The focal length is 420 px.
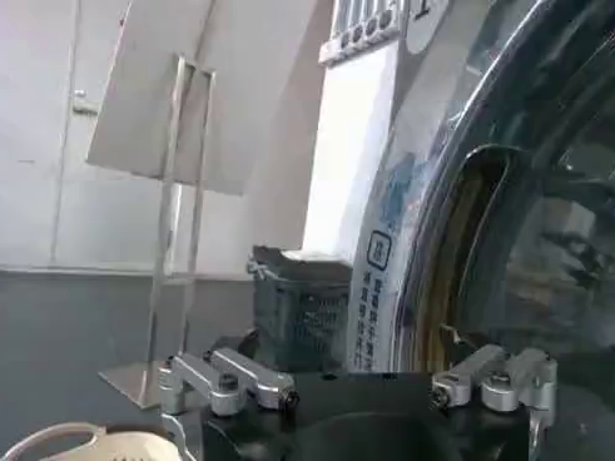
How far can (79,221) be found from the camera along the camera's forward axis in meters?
3.023

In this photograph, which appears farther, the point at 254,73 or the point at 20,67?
the point at 20,67

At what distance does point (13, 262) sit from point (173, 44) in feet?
7.763

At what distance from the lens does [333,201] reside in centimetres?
181.5

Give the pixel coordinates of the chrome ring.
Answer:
(430, 237)

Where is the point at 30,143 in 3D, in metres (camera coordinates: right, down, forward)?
(-1.861, -0.584, 2.905)

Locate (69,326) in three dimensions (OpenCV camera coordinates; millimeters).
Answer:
(-1048, 424, 1878)

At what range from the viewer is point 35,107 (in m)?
2.914

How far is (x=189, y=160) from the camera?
1424mm

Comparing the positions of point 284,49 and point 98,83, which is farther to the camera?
point 98,83

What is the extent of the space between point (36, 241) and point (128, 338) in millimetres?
1611

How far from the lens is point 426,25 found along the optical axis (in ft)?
1.029

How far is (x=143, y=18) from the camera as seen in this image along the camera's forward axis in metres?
1.224

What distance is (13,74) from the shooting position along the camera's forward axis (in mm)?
2872

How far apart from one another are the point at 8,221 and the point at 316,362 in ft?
8.203

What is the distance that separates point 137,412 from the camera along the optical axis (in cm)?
118.4

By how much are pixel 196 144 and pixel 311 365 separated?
0.872 meters
